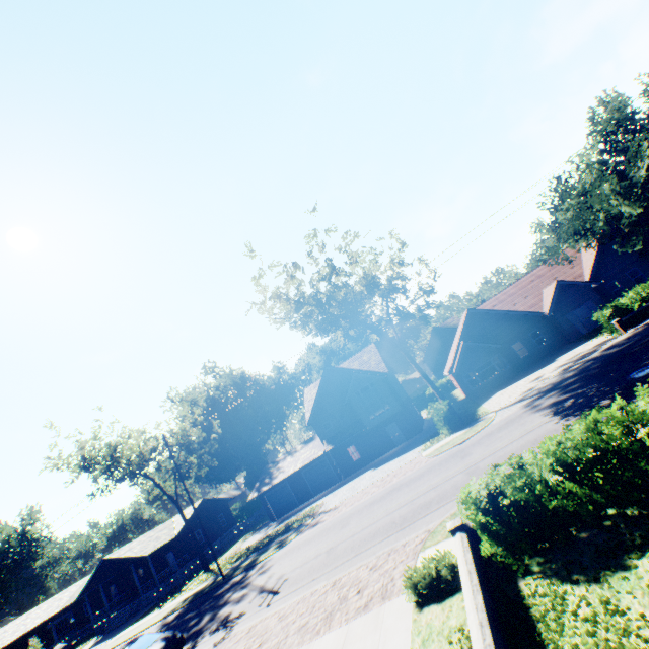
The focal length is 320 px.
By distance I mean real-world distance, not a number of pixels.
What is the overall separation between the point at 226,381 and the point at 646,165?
6523 cm

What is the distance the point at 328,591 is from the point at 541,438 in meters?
10.5

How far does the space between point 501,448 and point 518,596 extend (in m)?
9.61

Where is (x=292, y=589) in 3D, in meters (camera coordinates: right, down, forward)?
(-1.43, 11.83, 14.48)

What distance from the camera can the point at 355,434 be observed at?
3412 cm

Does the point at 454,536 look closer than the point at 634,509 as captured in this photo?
No

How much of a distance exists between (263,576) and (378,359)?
23795 mm

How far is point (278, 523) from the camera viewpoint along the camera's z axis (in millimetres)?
33688

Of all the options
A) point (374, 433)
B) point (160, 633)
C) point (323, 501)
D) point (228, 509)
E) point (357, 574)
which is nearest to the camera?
point (357, 574)

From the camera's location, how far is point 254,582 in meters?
19.1

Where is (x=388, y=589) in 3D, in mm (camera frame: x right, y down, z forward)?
(1952, 8038, 9836)

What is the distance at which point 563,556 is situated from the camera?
7.05 m

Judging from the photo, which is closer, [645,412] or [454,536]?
[645,412]

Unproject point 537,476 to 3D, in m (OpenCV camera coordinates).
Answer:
(4.93, 3.50, 7.50)

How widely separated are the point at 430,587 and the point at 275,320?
24916mm

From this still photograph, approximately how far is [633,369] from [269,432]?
62946mm

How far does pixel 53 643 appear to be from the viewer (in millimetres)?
46031

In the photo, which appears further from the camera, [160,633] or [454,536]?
[160,633]

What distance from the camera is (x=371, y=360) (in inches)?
1521

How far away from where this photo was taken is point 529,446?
13.6 meters

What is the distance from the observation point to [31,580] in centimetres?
7988

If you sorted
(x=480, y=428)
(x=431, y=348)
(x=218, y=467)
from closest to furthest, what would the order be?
1. (x=480, y=428)
2. (x=218, y=467)
3. (x=431, y=348)

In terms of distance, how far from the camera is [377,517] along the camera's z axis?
657 inches
